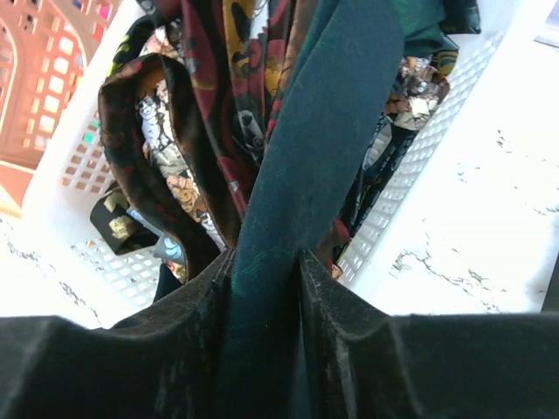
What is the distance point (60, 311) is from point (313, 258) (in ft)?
1.263

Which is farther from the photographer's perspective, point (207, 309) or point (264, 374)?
point (264, 374)

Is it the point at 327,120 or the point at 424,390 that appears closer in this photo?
the point at 424,390

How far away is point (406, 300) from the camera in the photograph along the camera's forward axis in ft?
0.982

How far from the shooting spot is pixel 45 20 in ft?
1.044

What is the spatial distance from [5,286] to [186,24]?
1.331 ft

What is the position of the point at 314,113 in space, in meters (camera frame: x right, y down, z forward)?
(0.013, -0.042, 0.144)

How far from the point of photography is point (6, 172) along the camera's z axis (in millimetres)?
306

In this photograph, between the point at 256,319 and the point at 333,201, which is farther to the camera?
the point at 333,201

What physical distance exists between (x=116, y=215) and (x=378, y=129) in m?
0.220

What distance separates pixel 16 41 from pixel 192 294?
1.128ft

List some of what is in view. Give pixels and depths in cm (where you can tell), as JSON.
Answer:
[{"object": "plain dark teal tie", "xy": [314, 148]}, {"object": "basket", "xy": [428, 132], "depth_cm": 24.1}, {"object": "patterned ties", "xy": [223, 79]}]

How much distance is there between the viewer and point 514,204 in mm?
283

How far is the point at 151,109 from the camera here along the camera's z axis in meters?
0.259

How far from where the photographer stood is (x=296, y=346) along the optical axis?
0.132 metres

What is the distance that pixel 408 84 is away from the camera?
0.237 m

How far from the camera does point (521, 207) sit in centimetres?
28.1

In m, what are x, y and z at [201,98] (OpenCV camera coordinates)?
(-0.048, -0.068, 0.203)
